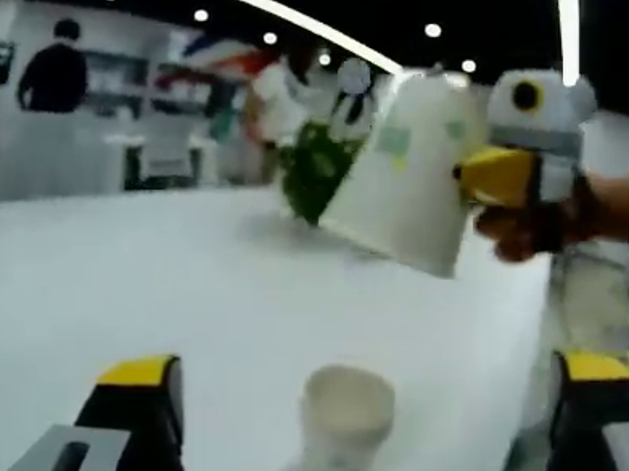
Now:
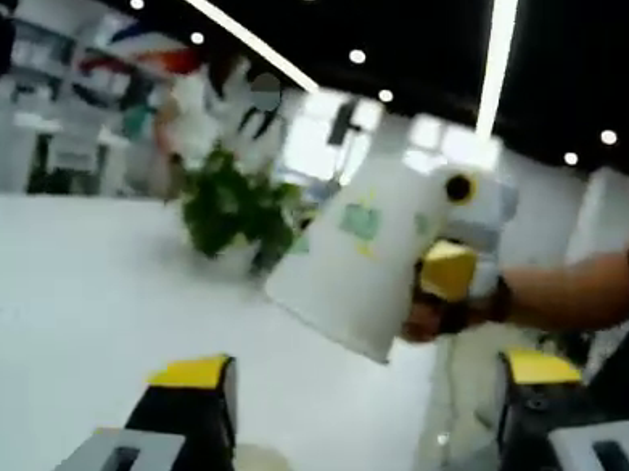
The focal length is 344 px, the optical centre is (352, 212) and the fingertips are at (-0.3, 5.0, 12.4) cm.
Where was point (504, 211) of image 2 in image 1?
[577, 109]
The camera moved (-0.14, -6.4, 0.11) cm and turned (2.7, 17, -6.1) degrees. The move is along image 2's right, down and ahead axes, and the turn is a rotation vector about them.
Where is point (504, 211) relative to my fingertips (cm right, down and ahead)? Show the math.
In image 1: (577, 109)
Lens distortion: too large to triangulate
Estimated depth ≈ 26.5 cm
Right of the camera ≈ 12.5 cm
Down from the camera ≈ -0.1 cm
From the fingertips = (right, down, depth) − fingertips = (12.5, -0.1, 26.5) − (-0.3, 5.0, 12.4) = (12.8, -5.1, 14.1) cm
Is that point where the fingertips would close? no
